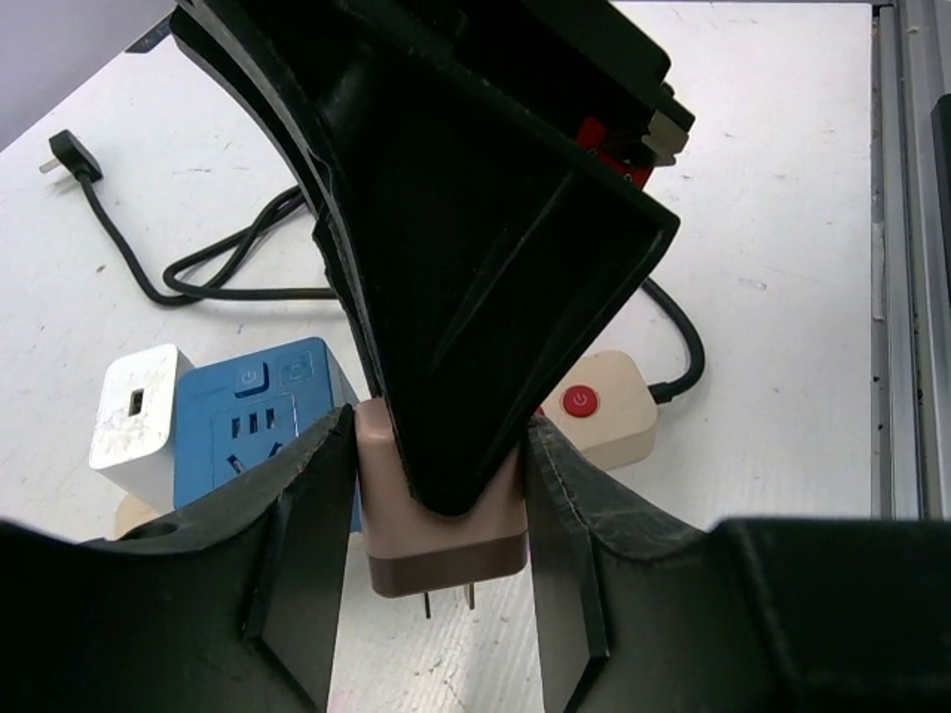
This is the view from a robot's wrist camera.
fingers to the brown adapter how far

3.0 cm

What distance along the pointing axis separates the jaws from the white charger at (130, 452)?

2.5 cm

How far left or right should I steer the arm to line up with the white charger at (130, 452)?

Left by 11.6 cm

